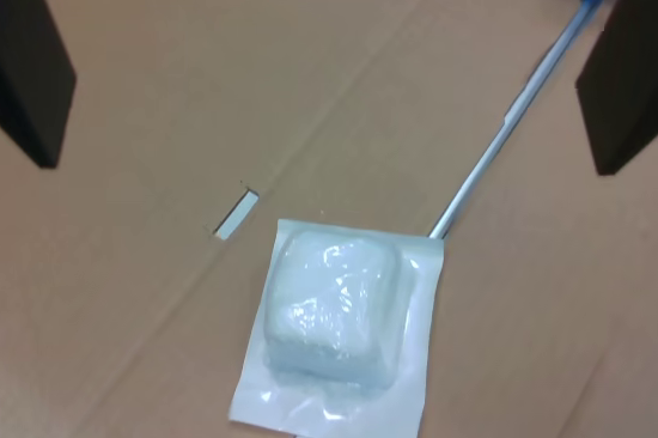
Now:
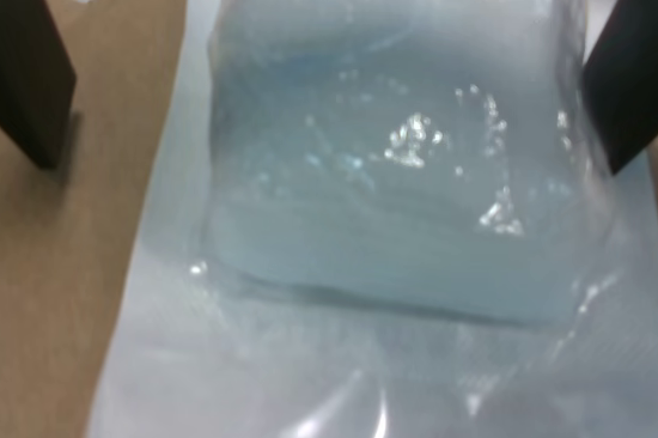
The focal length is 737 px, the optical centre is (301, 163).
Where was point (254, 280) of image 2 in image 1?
[287, 365]
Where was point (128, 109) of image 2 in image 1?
[242, 290]
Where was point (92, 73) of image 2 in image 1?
[228, 273]
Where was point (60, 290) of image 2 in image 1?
[219, 364]
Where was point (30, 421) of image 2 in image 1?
[211, 411]
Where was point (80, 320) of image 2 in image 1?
[227, 376]
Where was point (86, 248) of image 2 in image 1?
[228, 348]
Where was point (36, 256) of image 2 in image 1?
[210, 351]
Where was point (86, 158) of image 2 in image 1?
[227, 311]
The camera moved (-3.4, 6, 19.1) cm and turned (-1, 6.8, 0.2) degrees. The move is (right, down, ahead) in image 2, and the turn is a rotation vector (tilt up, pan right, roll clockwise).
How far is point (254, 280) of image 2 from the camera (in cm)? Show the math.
In image 1: (287, 365)
Lens distortion: small
Without the rotation = (287, 365) rotated by (1, -6.8, -0.2) degrees = (200, 353)
Shift in y = 353 - 280 = 73 px
Pixels from centre = 353 - 163 = 190 px
Depth = (focal length * move down - pixels from centre * move ahead) / shift = (737 * 6 - 190 * 19.1) / 73 = (4422 - 3629) / 73 = 793 / 73 = 10.9 cm
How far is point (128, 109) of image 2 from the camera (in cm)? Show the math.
In image 1: (242, 290)
Lens distortion: small
Without the rotation = (242, 290) rotated by (1, -6.8, -0.2) degrees = (153, 279)
Shift in y = 279 - 109 = 170 px
Pixels from centre = 279 - 163 = 116 px
Depth = (focal length * move down - pixels from centre * move ahead) / shift = (737 * 6 - 116 * 19.1) / 170 = (4422 - 2215.6) / 170 = 2206.4 / 170 = 13.0 cm
